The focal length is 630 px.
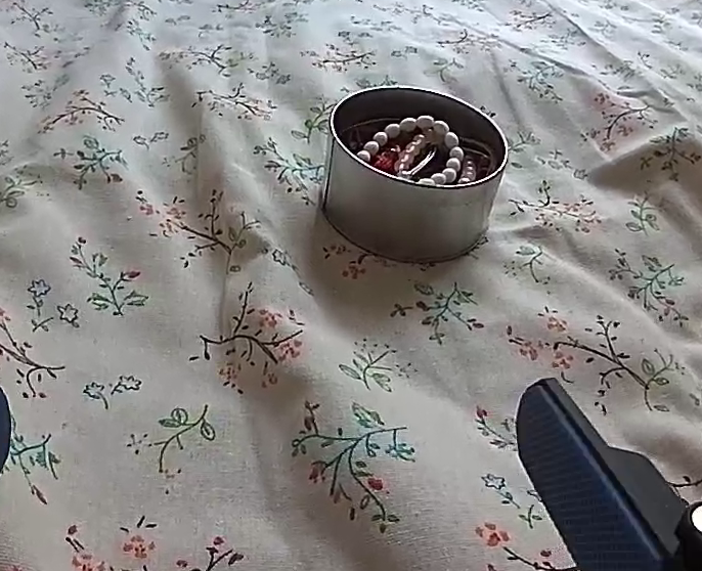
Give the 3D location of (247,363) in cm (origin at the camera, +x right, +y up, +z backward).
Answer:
(-4.3, -3.3, -26.2)

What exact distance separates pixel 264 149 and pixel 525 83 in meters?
0.210

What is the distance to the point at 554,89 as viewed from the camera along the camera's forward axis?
43.6 cm

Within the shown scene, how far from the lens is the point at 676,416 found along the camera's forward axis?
0.832ft

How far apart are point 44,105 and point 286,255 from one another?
222mm

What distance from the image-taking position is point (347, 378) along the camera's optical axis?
9.59 inches

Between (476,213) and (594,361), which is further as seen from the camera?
(476,213)

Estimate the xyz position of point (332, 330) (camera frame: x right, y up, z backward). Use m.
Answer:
(-0.008, -0.020, -0.282)

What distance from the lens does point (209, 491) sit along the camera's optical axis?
217 mm

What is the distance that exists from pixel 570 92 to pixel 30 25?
1.543ft

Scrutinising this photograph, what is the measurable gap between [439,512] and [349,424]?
0.047 metres

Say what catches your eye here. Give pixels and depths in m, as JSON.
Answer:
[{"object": "floral cloth", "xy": [245, 364], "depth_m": 0.263}]

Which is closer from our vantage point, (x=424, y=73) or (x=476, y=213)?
(x=476, y=213)

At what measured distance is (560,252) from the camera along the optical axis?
34.0cm

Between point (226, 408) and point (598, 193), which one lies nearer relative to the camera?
point (226, 408)

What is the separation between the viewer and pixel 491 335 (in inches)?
11.40

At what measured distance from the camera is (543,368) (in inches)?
10.91

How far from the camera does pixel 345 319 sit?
0.294 m
